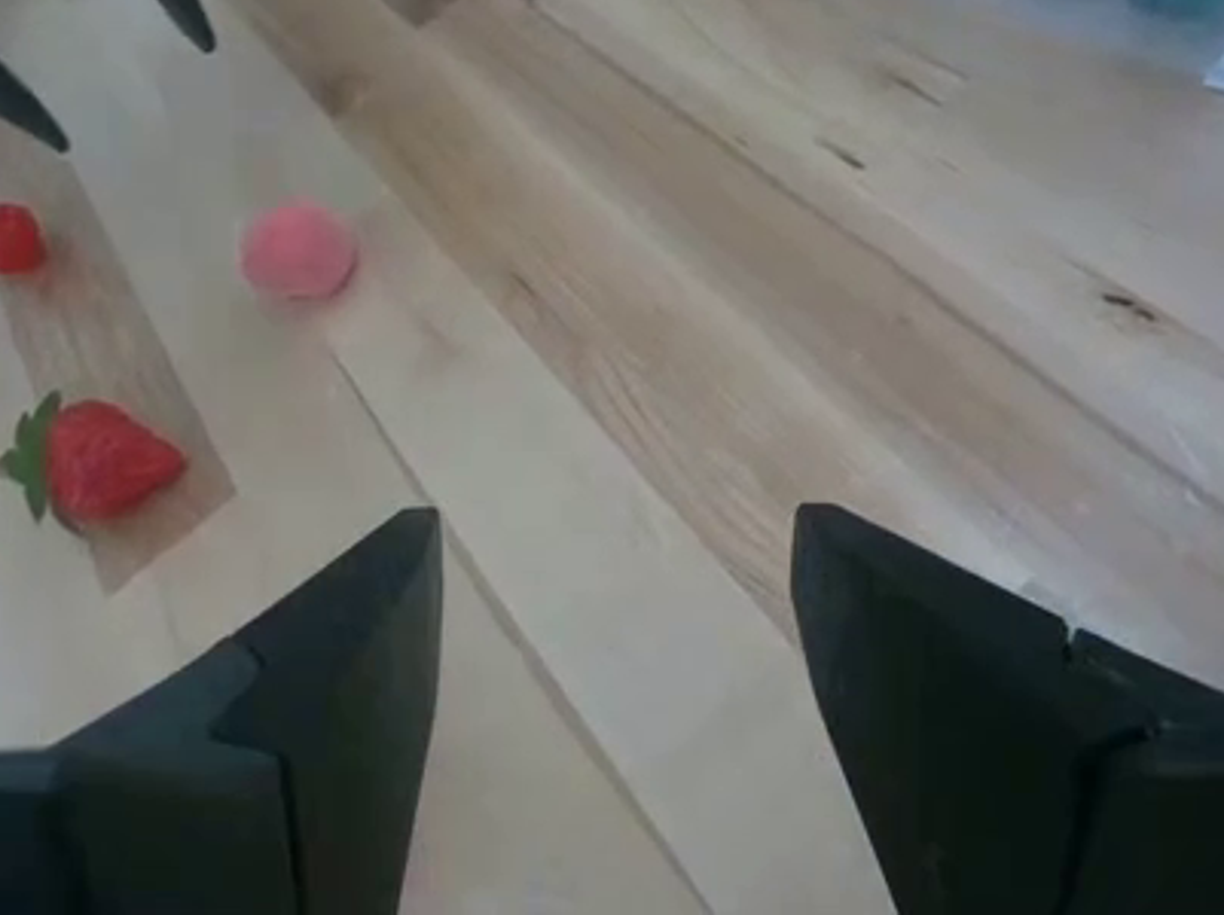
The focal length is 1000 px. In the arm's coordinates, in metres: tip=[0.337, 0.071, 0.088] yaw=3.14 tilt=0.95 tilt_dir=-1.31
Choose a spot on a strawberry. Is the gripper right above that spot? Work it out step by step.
Strawberry: at (90, 462)
Where the gripper would land: (769, 730)
Offset right in the image ≈ -0.169 m
Offset up in the image ≈ 0.078 m
Image right, in the arm's axes = (cos(yaw), sin(yaw)) = (cos(3.14), sin(3.14)) = (-1.000, 0.002)
Image up, in the arm's axes = (-sin(yaw), cos(yaw)) = (-0.002, -1.000)
Move = offset right * image right + offset up * image up = -0.169 * (-1.000, 0.002) + 0.078 * (-0.002, -1.000) = (0.169, -0.078) m
New position = tip + move = (0.337, 0.071) + (0.169, -0.078) = (0.506, -0.007) m
Distance to move = sqrt(0.169^2 + (-0.078)^2) = 0.186 m
Lined up (within 0.02 m)? 0.186 >= 0.02, so no
